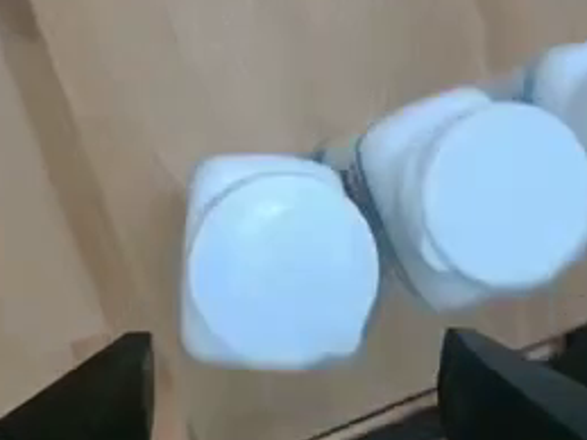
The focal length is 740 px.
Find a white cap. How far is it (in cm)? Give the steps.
Pixel: (502, 191)
Edge pixels: (481, 110), (524, 289)
Span in pixels = √((524 − 481)² + (289 − 110)²) = 184 px
Actual span ≈ 4.1 cm
Distance from the camera = focal length × actual span ÷ span in pixels = 740 × 4.1 ÷ 184 = 16.5 cm
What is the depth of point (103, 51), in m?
0.22
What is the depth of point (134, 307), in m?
0.37
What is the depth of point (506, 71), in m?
0.24
